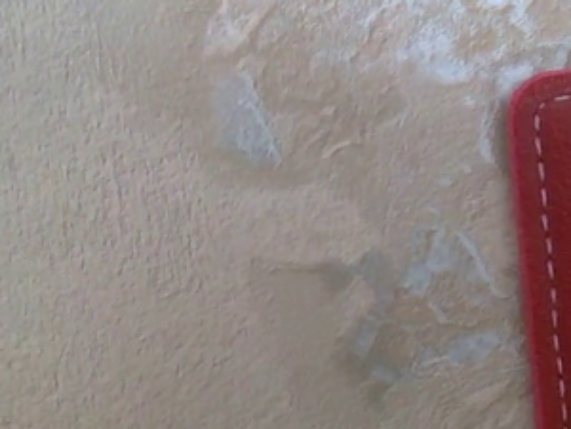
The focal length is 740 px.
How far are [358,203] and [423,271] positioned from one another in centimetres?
1.2

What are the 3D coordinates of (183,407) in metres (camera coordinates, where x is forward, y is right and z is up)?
(0.092, -0.013, -0.024)

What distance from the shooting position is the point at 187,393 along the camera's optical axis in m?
0.092

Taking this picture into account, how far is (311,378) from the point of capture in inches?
3.61

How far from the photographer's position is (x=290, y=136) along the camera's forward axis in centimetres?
9.1

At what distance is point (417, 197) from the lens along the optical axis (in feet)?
0.298

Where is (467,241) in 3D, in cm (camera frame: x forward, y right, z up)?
(9.1, 2.3, -0.3)

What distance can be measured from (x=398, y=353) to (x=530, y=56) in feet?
0.130

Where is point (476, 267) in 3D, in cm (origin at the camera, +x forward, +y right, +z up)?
(9.1, 2.4, -0.7)

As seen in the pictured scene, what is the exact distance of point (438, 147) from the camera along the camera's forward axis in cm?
9.1

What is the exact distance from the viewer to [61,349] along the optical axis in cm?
9.3

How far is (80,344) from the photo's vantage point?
9.3 cm

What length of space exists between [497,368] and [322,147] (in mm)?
35

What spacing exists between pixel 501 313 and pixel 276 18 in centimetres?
4.5

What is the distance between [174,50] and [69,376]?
0.137 ft

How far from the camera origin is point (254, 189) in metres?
0.092

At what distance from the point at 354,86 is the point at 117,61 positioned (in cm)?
2.9

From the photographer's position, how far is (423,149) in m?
0.091
